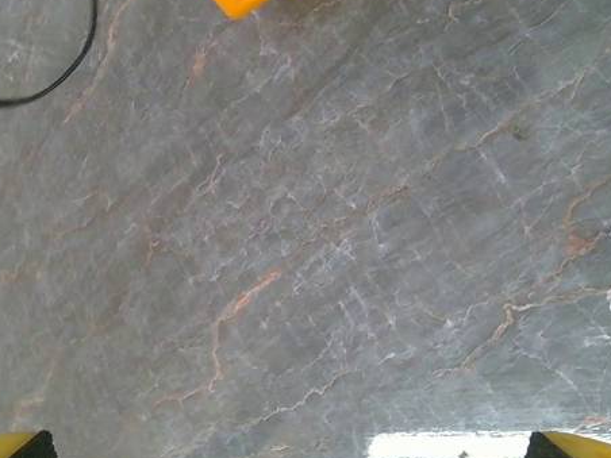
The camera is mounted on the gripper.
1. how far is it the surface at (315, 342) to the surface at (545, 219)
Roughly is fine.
About 163 mm.
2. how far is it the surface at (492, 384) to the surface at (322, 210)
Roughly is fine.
About 145 mm.
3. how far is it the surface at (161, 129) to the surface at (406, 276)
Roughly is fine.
About 236 mm.
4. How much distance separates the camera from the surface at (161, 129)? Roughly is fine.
About 428 mm.
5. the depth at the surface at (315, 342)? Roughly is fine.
About 353 mm.
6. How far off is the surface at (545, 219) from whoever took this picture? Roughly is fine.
About 269 mm.
